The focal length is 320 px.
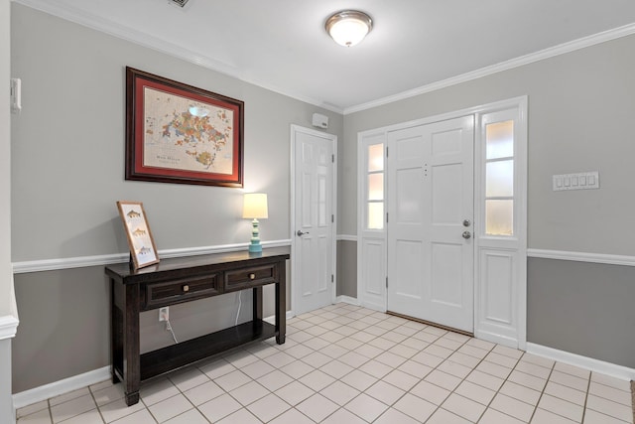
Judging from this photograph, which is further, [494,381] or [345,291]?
[345,291]

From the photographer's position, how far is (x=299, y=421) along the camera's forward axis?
6.01ft

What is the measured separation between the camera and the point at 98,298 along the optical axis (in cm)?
224

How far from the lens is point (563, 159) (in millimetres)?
2566

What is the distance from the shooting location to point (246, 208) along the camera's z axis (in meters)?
2.94

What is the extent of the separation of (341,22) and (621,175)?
2287mm

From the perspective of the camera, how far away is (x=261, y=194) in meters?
3.02

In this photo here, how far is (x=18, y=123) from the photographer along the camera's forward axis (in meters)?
1.93

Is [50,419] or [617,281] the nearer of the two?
[50,419]

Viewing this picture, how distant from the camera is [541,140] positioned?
2.67 metres

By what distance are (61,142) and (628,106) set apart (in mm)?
3921

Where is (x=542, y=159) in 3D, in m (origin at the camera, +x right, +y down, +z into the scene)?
(1.86, -0.44, 2.66)

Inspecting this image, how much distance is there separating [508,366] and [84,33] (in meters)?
3.89

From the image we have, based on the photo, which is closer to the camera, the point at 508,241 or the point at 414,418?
the point at 414,418

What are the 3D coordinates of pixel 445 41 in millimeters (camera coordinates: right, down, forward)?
(993, -1319, 2480)

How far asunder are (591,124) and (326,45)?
2.13 m

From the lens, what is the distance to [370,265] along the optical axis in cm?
392

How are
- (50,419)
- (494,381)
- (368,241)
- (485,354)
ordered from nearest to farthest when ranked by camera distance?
(50,419) < (494,381) < (485,354) < (368,241)

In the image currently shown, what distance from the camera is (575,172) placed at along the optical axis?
8.24ft

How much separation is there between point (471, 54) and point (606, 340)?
245 centimetres

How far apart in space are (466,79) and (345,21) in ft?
5.19

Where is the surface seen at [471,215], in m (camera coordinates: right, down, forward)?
(1.48, 0.04, 3.07)

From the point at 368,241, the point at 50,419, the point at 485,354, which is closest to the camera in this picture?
the point at 50,419
